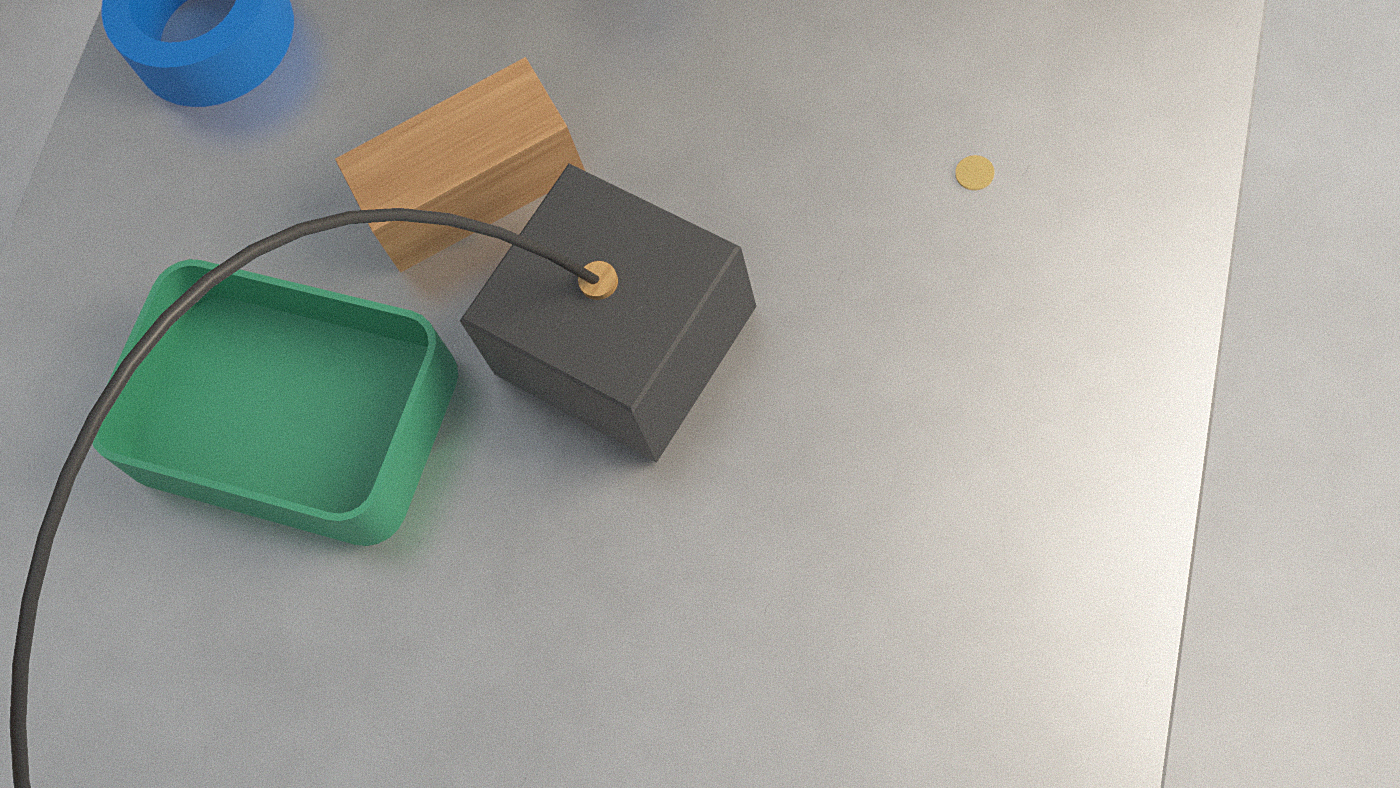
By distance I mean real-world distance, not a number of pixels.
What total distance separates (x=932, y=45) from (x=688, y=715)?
0.449m

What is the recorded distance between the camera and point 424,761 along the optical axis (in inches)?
37.08

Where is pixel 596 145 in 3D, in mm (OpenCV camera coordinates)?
(-66, -158, 1078)

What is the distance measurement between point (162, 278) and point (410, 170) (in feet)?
0.543

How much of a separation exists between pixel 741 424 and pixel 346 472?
0.239 metres

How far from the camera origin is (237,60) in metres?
1.104

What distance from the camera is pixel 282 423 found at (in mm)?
1031

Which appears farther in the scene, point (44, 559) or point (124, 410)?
point (124, 410)

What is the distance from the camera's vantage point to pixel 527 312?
94.6 centimetres

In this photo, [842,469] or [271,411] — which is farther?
[271,411]

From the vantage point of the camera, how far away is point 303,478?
101.5cm

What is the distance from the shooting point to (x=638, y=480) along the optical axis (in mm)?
987

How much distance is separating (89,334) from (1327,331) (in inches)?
47.97

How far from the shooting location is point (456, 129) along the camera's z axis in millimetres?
1030

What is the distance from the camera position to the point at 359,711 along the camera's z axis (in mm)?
958

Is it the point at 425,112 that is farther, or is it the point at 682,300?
the point at 425,112

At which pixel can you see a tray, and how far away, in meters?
(283, 403), 1.036 meters

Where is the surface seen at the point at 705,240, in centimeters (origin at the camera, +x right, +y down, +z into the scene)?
(0.3, -8.6, 94.7)
